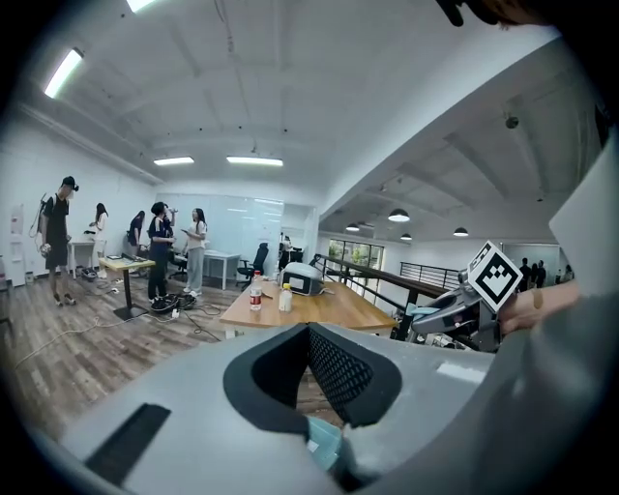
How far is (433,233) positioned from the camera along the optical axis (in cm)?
560.5

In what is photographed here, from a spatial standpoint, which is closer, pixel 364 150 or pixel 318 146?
pixel 364 150

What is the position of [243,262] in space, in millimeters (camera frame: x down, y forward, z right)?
(358, 3682, -1740)

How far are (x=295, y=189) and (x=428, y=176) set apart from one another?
3997mm

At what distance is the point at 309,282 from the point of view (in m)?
1.126

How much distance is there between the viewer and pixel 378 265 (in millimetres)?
7269

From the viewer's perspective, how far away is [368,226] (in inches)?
249.27

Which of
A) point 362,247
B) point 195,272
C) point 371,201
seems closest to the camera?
point 195,272

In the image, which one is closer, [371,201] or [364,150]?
[364,150]

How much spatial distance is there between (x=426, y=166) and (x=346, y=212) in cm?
380.2

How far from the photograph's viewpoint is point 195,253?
7.852 ft

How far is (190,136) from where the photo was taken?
255.6 centimetres

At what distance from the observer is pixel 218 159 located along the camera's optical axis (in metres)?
3.597

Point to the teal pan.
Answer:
(324, 440)

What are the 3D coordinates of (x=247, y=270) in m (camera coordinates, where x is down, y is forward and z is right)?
(0.499, 3.265, -1.449)

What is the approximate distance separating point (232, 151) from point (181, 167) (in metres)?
1.997

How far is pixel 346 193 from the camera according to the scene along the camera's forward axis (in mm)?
2377

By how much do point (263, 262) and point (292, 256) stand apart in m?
1.967
